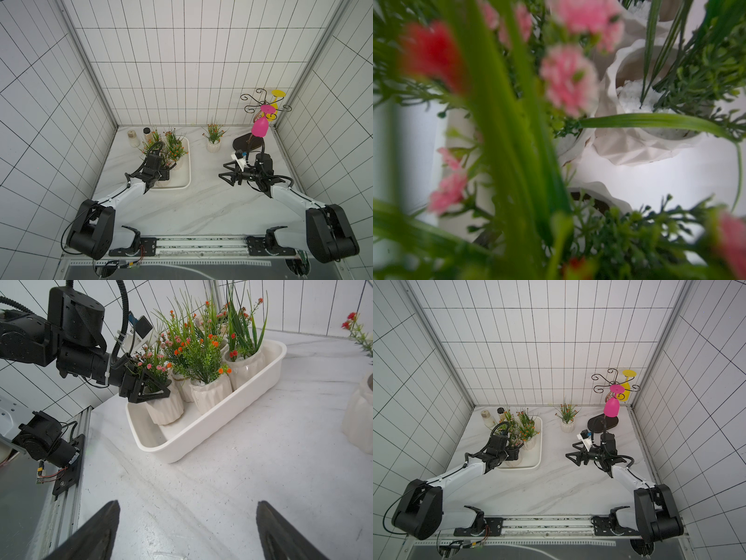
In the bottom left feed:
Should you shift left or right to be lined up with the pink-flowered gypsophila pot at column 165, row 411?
left
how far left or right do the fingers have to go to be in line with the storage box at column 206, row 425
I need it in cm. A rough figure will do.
right 3 cm
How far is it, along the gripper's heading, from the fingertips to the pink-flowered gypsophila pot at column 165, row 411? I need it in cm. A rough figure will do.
28 cm
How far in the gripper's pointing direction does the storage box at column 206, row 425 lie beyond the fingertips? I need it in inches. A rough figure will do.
7 in
